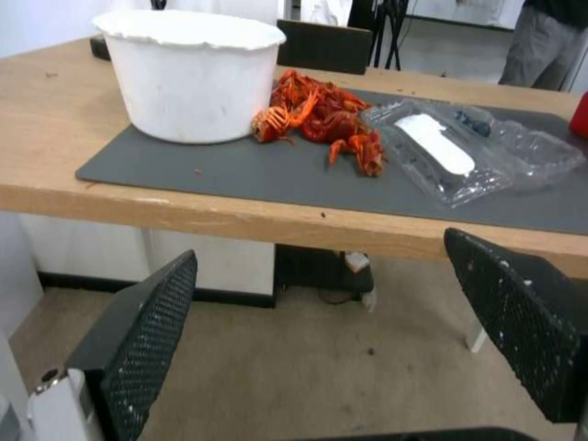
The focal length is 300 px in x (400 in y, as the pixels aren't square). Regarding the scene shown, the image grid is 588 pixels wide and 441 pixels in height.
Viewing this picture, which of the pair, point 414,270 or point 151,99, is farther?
point 414,270

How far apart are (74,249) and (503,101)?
149.6 centimetres

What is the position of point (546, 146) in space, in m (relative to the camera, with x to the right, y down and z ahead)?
(0.328, -0.074, 0.383)

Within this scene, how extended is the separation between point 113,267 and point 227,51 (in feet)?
3.772

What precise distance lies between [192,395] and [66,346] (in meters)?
0.512

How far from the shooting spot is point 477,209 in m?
0.319

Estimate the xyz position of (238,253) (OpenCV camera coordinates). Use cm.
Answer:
(-21.1, 8.9, 113.8)

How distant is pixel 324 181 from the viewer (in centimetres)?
33.0

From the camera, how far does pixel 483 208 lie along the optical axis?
12.61 inches

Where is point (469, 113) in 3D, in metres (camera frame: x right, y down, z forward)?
(0.288, -0.134, 0.485)

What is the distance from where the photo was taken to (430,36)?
8.368 feet

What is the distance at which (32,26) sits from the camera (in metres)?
0.825

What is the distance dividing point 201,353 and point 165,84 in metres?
0.900

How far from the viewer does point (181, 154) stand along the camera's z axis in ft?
1.122

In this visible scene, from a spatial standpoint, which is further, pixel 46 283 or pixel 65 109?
pixel 46 283

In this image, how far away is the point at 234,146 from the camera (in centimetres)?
36.9

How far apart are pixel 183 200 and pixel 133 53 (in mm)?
144

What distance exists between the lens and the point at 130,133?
37.1cm

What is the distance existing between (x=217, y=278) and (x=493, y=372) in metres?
1.097

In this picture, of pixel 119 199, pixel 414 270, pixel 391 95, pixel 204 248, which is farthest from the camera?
pixel 414 270

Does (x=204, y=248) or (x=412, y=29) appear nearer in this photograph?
(x=204, y=248)

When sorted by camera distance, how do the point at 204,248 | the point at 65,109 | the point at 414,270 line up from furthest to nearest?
the point at 414,270
the point at 204,248
the point at 65,109

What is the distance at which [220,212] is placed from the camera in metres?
0.277
